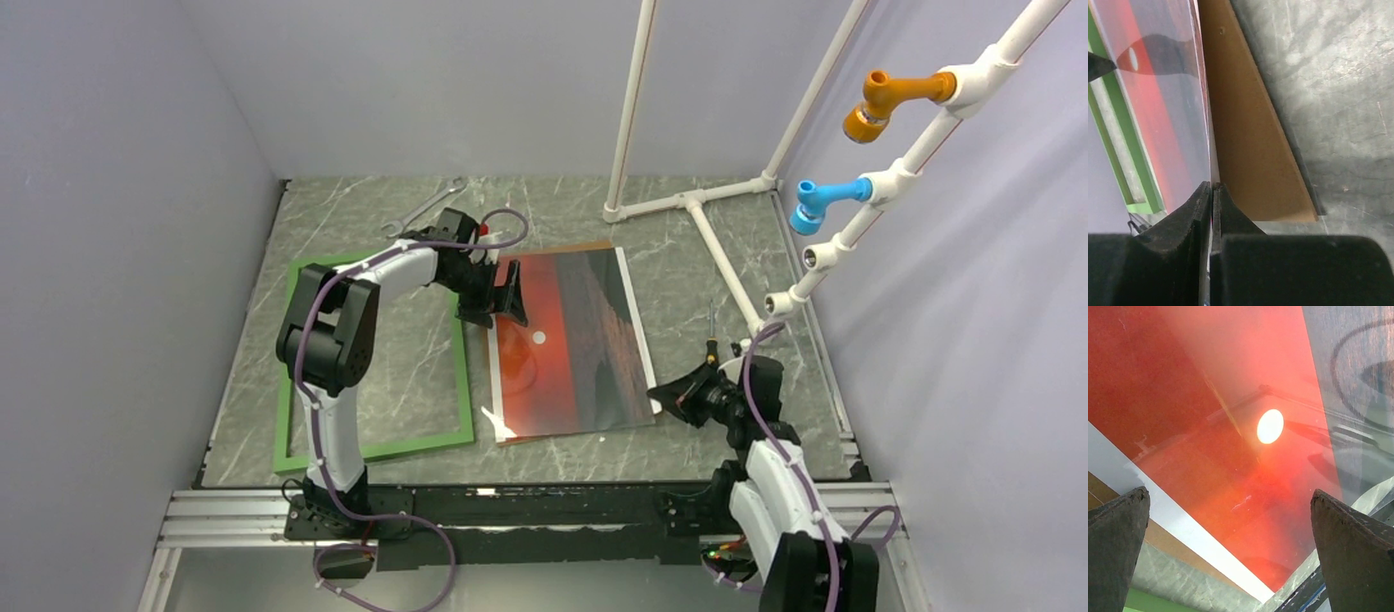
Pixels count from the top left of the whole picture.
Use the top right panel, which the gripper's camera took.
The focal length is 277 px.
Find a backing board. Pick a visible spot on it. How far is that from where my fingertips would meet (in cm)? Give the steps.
Where the fingertips would meet: at (1213, 186), depth ≈ 14.9 cm
Backing board: at (1248, 139), depth ≈ 16.8 cm
Forward = object depth - fingertip depth = 16.8 - 14.9 = 1.9 cm
Right of the fingertips ≈ 2.1 cm
Down from the fingertips ≈ -2.6 cm
Distance = √(forward² + right² + down²) = √(1.9² + 2.1² + (-2.6)²) = 3.8 cm
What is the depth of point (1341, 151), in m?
0.119
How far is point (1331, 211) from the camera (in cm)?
13.5
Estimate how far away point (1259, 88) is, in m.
0.143
